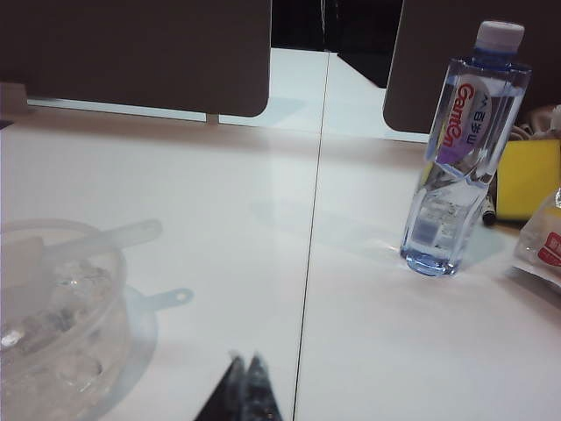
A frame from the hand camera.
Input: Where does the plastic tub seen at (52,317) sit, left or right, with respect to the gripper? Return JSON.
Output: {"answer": "left"}
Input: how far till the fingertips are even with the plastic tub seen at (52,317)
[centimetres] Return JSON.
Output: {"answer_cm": 14.9}
